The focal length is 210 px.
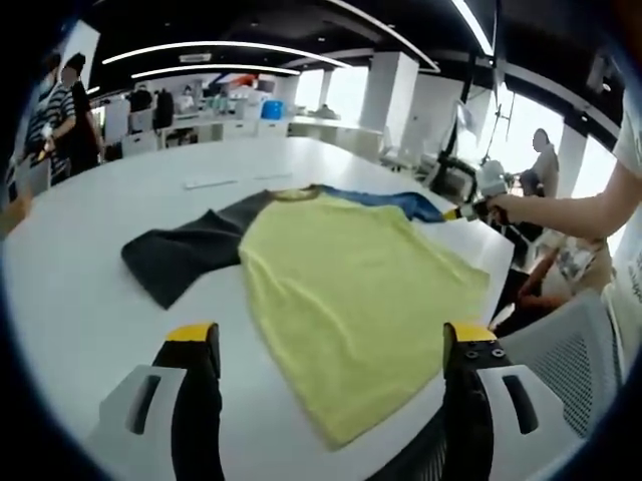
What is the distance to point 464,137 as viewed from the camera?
712mm

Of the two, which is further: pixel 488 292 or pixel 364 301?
pixel 488 292

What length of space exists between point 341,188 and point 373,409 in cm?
48.4

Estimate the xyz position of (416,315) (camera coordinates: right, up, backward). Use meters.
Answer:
(0.104, -0.095, -0.228)

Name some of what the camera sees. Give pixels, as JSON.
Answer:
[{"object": "white table", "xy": [90, 292]}]

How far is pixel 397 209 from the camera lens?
0.430 metres

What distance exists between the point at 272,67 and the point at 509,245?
7232mm

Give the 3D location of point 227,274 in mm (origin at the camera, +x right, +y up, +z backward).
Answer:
(-126, -47, -237)

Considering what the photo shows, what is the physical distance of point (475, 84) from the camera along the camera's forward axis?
2.877 meters

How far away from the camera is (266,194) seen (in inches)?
16.52

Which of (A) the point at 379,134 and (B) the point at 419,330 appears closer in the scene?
(B) the point at 419,330

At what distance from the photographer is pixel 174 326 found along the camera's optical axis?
0.524 feet

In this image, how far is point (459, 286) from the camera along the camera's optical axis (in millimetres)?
283

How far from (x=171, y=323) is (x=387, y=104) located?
4554 millimetres

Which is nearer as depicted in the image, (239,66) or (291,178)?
(291,178)

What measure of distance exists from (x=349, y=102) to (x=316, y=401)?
5.887 m

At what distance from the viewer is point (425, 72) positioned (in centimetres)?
358.7

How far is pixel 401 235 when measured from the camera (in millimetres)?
375
